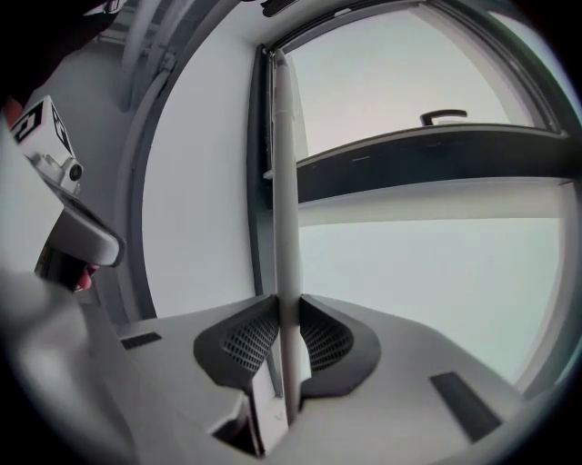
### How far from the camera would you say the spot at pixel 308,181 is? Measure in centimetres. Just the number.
31.0

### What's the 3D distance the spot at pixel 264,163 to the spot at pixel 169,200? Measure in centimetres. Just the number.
26.2

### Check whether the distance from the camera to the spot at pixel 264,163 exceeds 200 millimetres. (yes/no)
yes

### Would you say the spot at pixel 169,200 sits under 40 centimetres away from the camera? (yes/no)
yes

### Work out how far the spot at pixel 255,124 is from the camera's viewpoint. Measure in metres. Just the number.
0.359

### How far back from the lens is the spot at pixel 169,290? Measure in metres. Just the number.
0.210

